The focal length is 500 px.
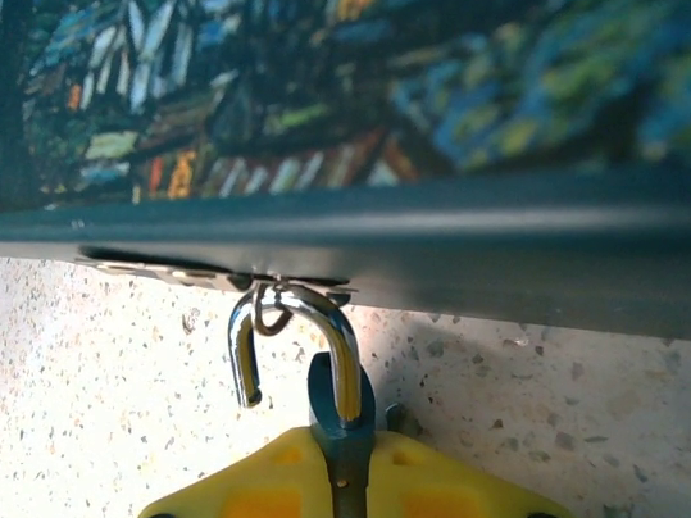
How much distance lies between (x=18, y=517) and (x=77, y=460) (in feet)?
0.156

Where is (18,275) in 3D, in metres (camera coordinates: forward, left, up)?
(0.245, 0.161, -0.008)

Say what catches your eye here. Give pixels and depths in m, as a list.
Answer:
- padlock (341, 412): 0.081 m

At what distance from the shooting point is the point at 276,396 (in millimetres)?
126

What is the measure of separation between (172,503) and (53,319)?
17.8 centimetres

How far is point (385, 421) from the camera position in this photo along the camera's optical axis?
0.348 ft

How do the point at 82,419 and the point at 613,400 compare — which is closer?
the point at 613,400

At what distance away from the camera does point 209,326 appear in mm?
147

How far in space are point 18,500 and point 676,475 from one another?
227 millimetres

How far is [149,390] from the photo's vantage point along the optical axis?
0.158 m

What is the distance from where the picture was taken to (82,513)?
16.6 cm

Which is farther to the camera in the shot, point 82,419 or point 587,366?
point 82,419

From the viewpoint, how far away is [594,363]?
8.4 centimetres

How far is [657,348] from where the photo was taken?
0.079 metres

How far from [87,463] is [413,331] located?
0.135 m

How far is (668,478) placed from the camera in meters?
0.075

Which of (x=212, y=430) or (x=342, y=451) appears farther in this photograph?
(x=212, y=430)

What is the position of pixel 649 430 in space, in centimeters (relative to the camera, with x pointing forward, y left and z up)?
(7.8, -4.8, -2.7)
